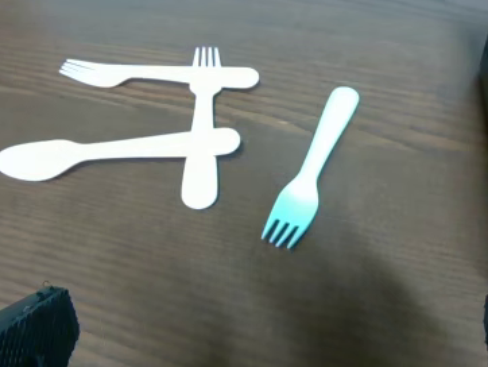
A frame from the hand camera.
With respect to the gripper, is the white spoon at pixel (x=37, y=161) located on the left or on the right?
Left.
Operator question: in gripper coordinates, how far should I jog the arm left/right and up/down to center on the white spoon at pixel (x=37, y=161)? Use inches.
6.2 in to the left, then 2.2 in down.
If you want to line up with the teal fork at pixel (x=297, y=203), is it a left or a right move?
Right.
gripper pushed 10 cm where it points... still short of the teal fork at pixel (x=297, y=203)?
Yes.
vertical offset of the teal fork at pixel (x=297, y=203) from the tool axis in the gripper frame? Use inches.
2.8 in down.
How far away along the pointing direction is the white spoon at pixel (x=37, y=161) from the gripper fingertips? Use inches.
7.3 in.
